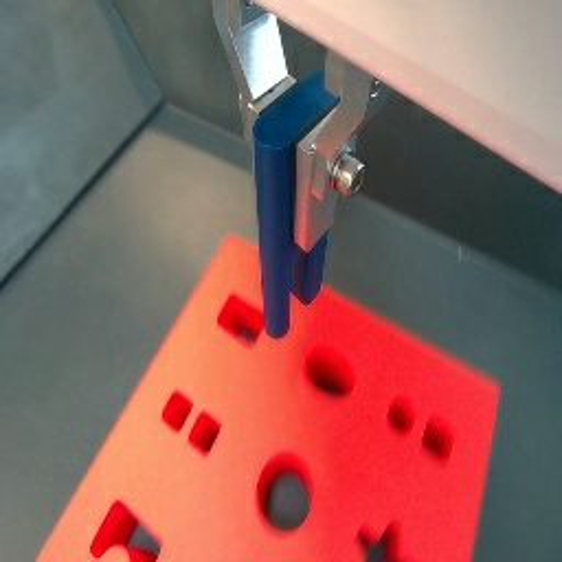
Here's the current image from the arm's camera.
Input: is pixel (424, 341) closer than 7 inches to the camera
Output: Nope.
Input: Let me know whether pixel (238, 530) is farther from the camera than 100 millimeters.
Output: Yep.
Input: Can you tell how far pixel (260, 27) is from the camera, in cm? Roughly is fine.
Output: Pixel (260, 27) sits about 12 centimeters away.
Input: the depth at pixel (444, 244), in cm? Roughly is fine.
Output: Roughly 35 centimeters.
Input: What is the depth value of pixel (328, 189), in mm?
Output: Its depth is about 119 millimeters.
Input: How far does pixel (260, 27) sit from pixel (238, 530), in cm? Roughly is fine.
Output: Just about 21 centimeters.
